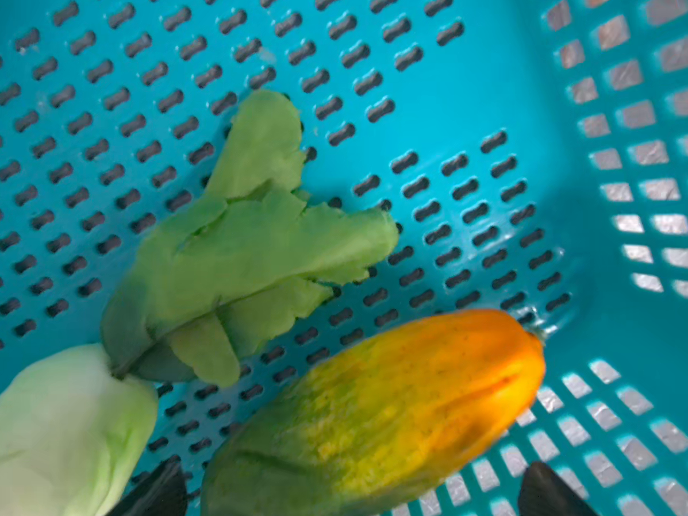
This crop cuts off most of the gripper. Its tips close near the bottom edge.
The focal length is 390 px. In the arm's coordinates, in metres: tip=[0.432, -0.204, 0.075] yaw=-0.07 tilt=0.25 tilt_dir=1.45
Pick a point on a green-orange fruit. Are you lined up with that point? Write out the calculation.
Green-orange fruit: pixel (377, 423)
Where the gripper would land: (346, 423)
Gap right in the picture ≈ 0.010 m
Gap up in the picture ≈ 0.001 m
Picture right, in the arm's axes = (cos(yaw), sin(yaw)) = (cos(-0.07), sin(-0.07)) = (0.998, -0.070)
Picture up, in the arm's axes = (-sin(yaw), cos(yaw)) = (0.070, 0.998)
Move = gap right * picture right + gap up * picture up = 0.010 * (0.998, -0.070) + 0.001 * (0.070, 0.998) = (0.010, 0.000) m
New position = tip + move = (0.432, -0.204) + (0.010, 0.000) = (0.442, -0.204) m
Distance to move = sqrt(0.010^2 + 0.000^2) = 0.010 m
Lined up (within 0.02 m)? 0.010 < 0.02, so yes
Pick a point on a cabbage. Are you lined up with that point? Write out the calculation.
Cabbage: pixel (42, 472)
Where the gripper would land: (346, 423)
Gap right in the picture ≈ -0.095 m
Gap up in the picture ≈ -0.014 m
Picture right, in the arm's axes = (cos(yaw), sin(yaw)) = (cos(-0.07), sin(-0.07)) = (0.998, -0.070)
Picture up, in the arm's axes = (-sin(yaw), cos(yaw)) = (0.070, 0.998)
Move = gap right * picture right + gap up * picture up = -0.095 * (0.998, -0.070) + (-0.014) * (0.070, 0.998) = (-0.096, -0.007) m
New position = tip + move = (0.432, -0.204) + (-0.096, -0.007) = (0.336, -0.211) m
Distance to move = sqrt((-0.096)^2 + (-0.007)^2) = 0.096 m
Lined up (within 0.02 m)? 0.096 >= 0.02, so no
